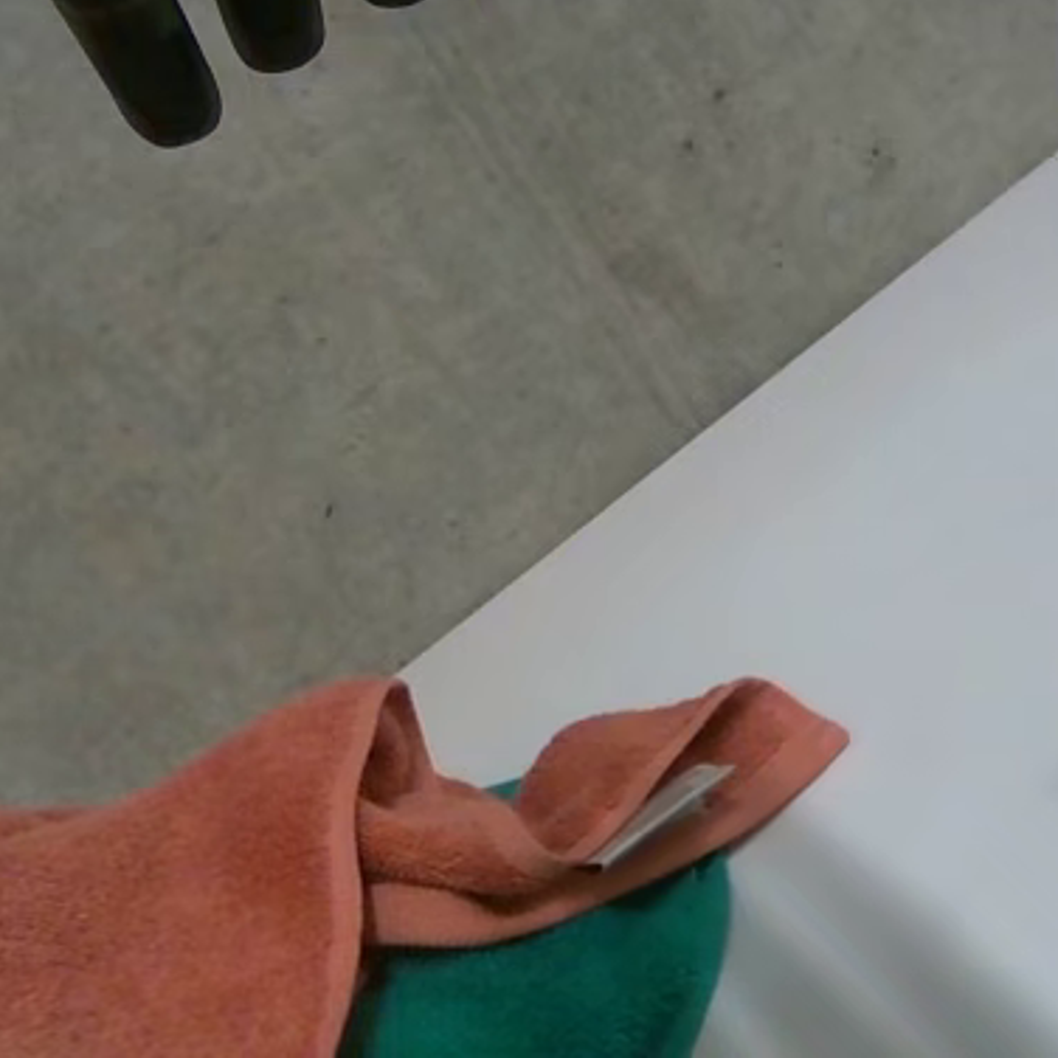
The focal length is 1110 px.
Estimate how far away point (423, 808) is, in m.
0.327
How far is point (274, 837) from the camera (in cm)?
31.1
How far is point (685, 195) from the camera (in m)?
0.696
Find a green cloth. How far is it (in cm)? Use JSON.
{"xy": [547, 986], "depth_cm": 26.9}
